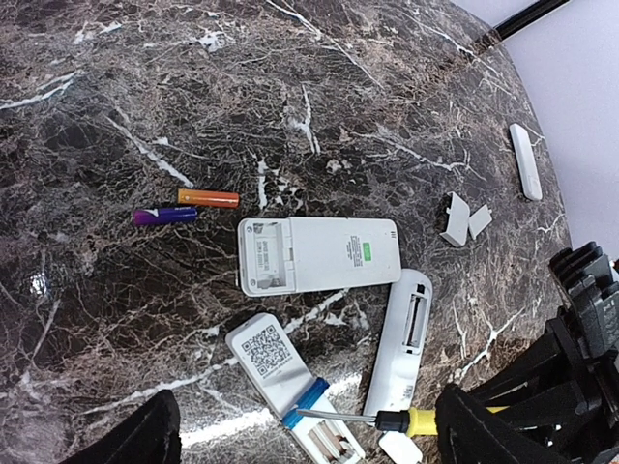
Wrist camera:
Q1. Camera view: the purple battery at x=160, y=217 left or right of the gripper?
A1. Left

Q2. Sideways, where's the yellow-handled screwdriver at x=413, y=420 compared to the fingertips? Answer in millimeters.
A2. Right: 61 mm

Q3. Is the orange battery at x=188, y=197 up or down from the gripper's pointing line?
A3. Up

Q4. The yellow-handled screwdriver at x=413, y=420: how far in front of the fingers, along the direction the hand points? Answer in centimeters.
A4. 4.2 cm

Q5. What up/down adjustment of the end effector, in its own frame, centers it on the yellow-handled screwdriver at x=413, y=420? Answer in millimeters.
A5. Down: 77 mm

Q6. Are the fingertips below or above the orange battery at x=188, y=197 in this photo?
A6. Below

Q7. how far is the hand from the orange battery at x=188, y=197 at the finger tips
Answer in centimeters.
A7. 16.4 cm

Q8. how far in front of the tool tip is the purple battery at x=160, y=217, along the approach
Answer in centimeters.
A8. 12.7 cm

